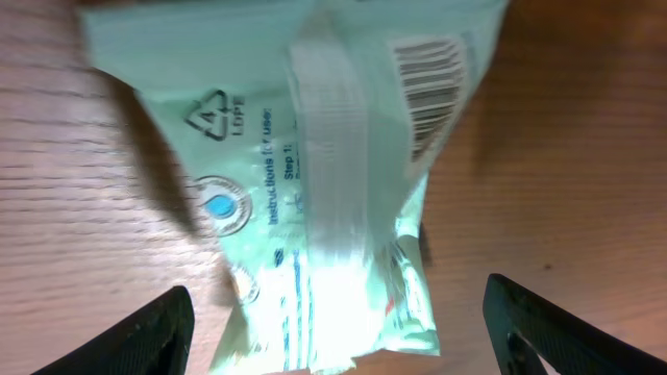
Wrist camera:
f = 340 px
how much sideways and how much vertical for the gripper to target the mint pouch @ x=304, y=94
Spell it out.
Four millimetres left; sixty-one millimetres up
